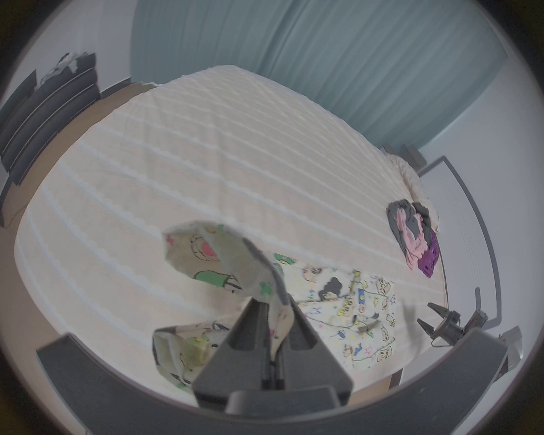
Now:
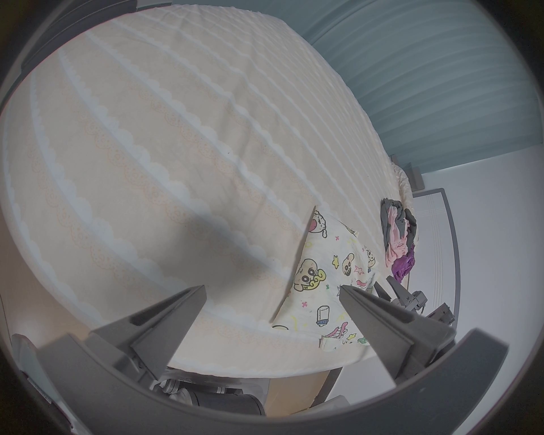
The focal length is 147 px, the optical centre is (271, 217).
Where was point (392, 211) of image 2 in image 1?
[400, 215]
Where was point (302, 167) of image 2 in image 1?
[297, 241]
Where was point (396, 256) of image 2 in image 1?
[417, 257]
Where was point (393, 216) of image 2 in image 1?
[403, 220]
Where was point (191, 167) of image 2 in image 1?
[214, 293]
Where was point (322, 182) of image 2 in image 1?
[319, 242]
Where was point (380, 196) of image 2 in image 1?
[384, 205]
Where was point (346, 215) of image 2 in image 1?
[350, 256]
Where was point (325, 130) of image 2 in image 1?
[309, 182]
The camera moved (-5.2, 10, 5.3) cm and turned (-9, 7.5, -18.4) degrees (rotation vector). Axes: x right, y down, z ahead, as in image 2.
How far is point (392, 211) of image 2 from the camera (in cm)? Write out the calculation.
Same point in image 1: (400, 215)
Lens distortion: too large to triangulate
Estimated depth ≈ 53.1 cm
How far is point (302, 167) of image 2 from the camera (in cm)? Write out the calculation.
Same point in image 1: (297, 241)
Lens distortion: small
Without the rotation = (297, 241) rotated by (9, -7.5, 18.4) degrees = (273, 222)
Parallax in y = 222 - 167 = 55 px
Pixels from centre = 222 - 217 = 5 px
Depth = (focal length × move down - pixels from centre × move ahead) / parallax = (147 × 10 - 5 × 5.3) / 55 = (1470 - 26.5) / 55 = 1443.5 / 55 = 26.2 cm
